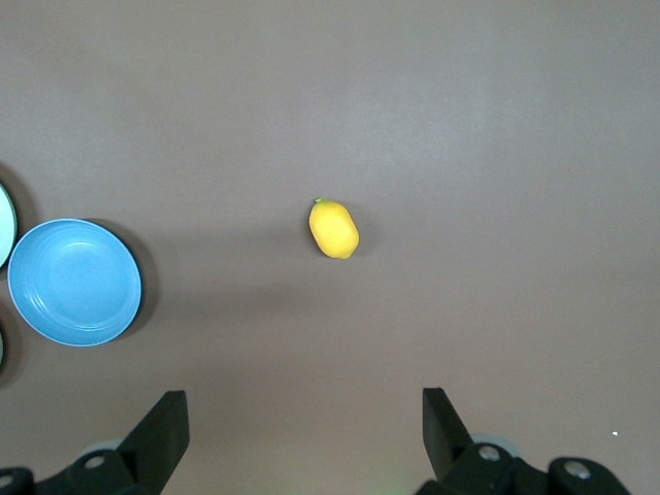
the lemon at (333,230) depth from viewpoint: 0.538 metres
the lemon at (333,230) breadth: 0.058 metres
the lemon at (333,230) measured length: 0.094 metres
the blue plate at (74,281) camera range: 0.605 metres
